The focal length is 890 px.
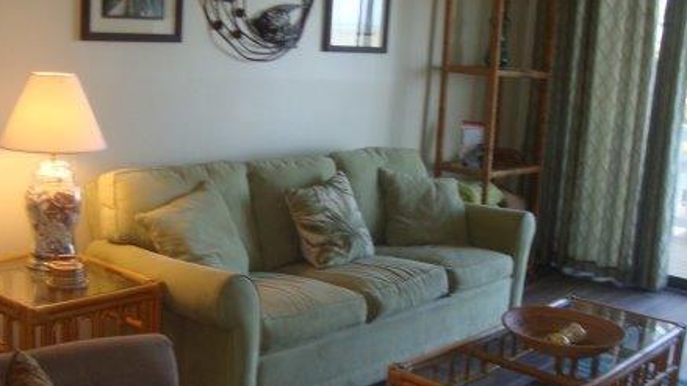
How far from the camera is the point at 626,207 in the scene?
217 inches

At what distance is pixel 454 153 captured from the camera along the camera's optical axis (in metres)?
5.53

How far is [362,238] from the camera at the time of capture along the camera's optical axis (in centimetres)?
393

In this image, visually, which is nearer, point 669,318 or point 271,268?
point 271,268

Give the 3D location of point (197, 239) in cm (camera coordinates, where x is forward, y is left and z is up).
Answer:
(326, 54, -17)

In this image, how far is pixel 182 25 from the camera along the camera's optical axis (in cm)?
375

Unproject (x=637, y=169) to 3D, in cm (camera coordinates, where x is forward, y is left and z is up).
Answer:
(542, -175, 14)

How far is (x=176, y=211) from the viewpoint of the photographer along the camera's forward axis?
3.30 m

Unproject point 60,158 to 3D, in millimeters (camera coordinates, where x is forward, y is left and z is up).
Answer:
(3348, 1084, 132)

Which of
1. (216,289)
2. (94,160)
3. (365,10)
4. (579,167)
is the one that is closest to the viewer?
(216,289)

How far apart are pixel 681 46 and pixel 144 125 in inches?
124

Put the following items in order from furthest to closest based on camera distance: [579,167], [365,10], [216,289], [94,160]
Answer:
[579,167] → [365,10] → [94,160] → [216,289]

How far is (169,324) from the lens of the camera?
3108 mm

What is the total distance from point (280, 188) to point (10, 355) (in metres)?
1.82

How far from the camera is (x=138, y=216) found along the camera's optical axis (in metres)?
3.30

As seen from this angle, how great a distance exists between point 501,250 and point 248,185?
1343mm

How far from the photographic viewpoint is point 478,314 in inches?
166

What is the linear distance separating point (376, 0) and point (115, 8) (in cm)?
167

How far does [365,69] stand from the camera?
15.6 ft

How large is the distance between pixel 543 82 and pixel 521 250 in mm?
1567

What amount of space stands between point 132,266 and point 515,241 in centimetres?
201

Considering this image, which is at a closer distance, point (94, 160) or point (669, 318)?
point (94, 160)

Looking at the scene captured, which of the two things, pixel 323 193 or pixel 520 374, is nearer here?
pixel 520 374
